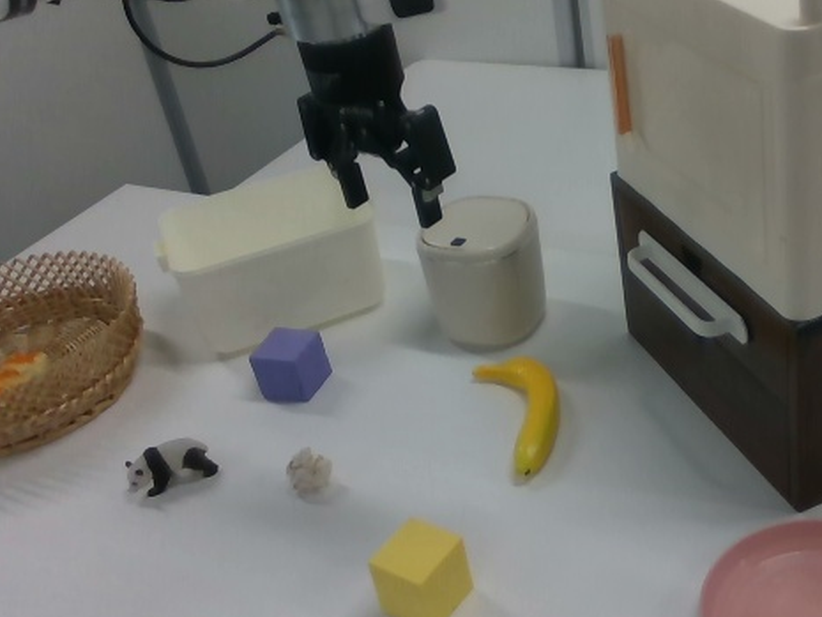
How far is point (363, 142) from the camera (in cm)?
88.0
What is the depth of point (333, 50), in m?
0.818
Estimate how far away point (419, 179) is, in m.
0.862
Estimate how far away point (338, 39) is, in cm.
81.3
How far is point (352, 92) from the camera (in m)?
0.828
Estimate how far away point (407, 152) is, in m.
0.866
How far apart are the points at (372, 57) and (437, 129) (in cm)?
7.4
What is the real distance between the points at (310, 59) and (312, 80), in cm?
2.0
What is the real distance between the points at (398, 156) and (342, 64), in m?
0.086
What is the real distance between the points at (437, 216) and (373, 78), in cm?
12.5
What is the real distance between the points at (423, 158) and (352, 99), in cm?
7.0
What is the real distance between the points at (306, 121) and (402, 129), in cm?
10.0
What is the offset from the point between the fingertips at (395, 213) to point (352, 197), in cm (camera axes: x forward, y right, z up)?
1.6, -4.0, 1.5
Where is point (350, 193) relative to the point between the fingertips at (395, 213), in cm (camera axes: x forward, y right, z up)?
1.3, -4.1, 1.8
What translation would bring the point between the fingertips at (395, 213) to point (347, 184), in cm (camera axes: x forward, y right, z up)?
0.8, -4.3, 2.5
